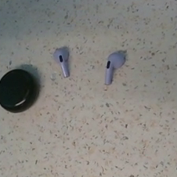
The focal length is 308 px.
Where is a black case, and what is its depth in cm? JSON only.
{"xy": [17, 89], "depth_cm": 33.1}
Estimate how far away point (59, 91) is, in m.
0.33
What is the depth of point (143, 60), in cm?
30.4
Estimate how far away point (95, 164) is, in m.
0.30
